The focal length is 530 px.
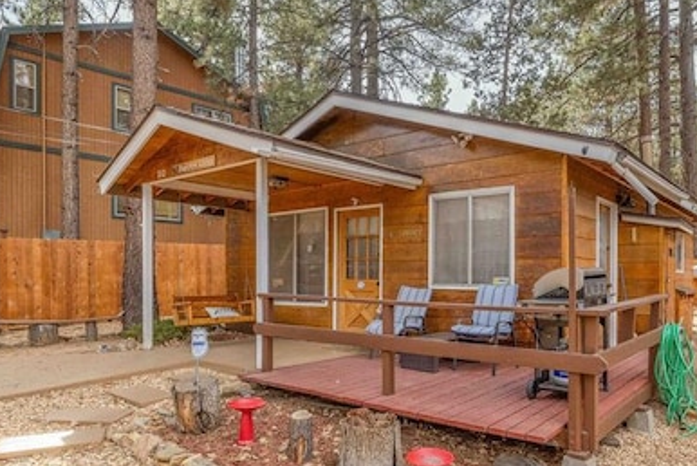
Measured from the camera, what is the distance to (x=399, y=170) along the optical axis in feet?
22.3

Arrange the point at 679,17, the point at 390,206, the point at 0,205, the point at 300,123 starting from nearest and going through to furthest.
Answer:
the point at 390,206, the point at 300,123, the point at 679,17, the point at 0,205

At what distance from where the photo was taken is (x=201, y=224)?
16.6 metres

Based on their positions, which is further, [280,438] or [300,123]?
[300,123]

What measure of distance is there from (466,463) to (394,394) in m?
0.93

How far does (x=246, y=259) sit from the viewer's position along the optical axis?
32.4ft

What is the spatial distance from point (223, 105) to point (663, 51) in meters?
12.0

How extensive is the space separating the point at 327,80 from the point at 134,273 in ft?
22.2

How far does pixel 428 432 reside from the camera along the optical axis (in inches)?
166

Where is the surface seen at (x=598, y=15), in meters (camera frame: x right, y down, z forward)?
(5.50, -4.75, 11.37)

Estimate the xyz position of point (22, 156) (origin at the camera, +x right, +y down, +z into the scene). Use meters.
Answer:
(-7.61, -1.74, 14.05)

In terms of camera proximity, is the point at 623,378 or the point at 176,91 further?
the point at 176,91

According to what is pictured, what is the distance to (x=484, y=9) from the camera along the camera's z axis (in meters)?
13.8

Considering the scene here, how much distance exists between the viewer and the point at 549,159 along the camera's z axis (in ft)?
18.6

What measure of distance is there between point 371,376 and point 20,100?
12.7 m

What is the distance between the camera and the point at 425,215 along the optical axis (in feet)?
22.4

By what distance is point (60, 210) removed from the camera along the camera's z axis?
14.5m

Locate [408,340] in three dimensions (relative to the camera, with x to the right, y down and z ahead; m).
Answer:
(0.51, 0.89, 4.27)

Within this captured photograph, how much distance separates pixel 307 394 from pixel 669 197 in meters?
5.36

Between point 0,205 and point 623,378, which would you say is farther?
point 0,205

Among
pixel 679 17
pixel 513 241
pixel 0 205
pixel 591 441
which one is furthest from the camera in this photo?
pixel 0 205

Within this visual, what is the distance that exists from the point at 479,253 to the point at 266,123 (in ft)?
36.3

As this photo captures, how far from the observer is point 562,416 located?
3580 millimetres
